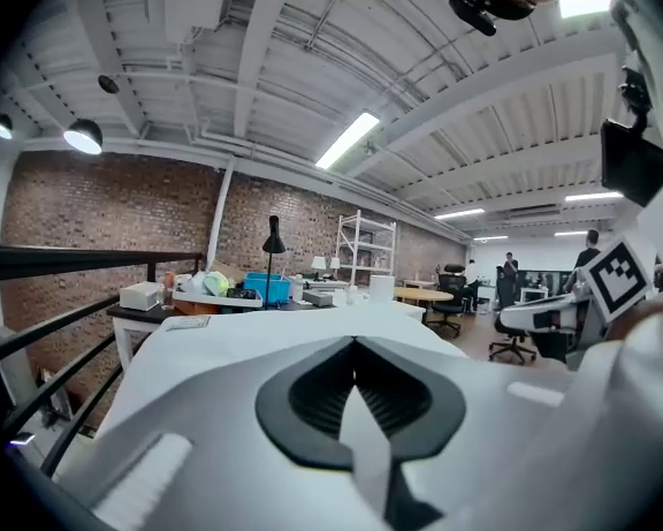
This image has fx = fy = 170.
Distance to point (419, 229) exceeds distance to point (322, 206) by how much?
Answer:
About 1.29 metres.
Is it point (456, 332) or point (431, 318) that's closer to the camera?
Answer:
The nearer one is point (456, 332).
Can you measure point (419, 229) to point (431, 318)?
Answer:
It comes to 2.57 metres.
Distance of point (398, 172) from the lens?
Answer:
The depth is 2.97 metres.
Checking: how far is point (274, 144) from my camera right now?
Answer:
It's 2.56 metres away.
